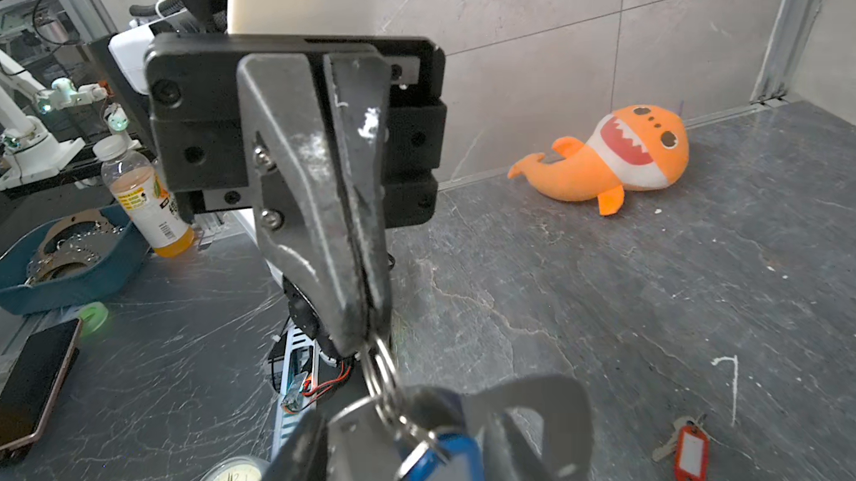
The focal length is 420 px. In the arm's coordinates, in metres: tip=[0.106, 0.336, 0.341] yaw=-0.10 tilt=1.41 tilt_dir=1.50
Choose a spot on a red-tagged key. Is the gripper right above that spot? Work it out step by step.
Red-tagged key: pixel (690, 452)
Going straight down, the gripper lands at: (400, 429)
Offset right in the picture ≈ 0.193 m
Offset up in the picture ≈ 0.115 m (measured in the arm's xy plane; from this camera angle, the point appears below the landing spot)
Picture right, in the arm's axes = (cos(yaw), sin(yaw)) = (cos(-0.10), sin(-0.10)) = (0.995, -0.100)
Picture up, in the arm's axes = (-sin(yaw), cos(yaw)) = (0.100, 0.995)
Move = offset right × picture right + offset up × picture up = 0.193 × (0.995, -0.100) + 0.115 × (0.100, 0.995) = (0.204, 0.095) m
Target = tip + move = (0.106, 0.336) + (0.204, 0.095) = (0.310, 0.431) m
Distance to move = √(0.204² + 0.095²) = 0.225 m
Lined up (within 0.02 m)? 0.225 ≥ 0.02, so no
